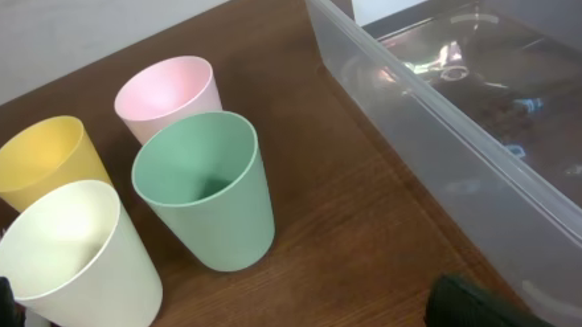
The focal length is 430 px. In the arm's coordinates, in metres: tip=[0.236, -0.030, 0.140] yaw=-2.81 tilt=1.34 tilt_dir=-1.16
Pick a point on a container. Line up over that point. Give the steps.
Container: at (480, 28)
Where the gripper would land: below the image
Offset right in the image ~ 0.189 m
Offset up in the image ~ 0.312 m
Image right, in the arm's axes = (cos(yaw), sin(yaw)) = (cos(-2.81), sin(-2.81)) = (-0.946, -0.326)
Image up, in the arm's axes = (-sin(yaw), cos(yaw)) = (0.326, -0.946)
Move = offset right * image right + offset up * image up = 0.189 * (-0.946, -0.326) + 0.312 * (0.326, -0.946) = (-0.077, -0.357) m
Target = tip + move = (0.236, -0.030) + (-0.077, -0.357) = (0.159, -0.387) m
Distance to move = sqrt((-0.077)**2 + (-0.357)**2) = 0.365 m
Lined up to begin with (within 0.02 m)? 0.365 >= 0.02, so no
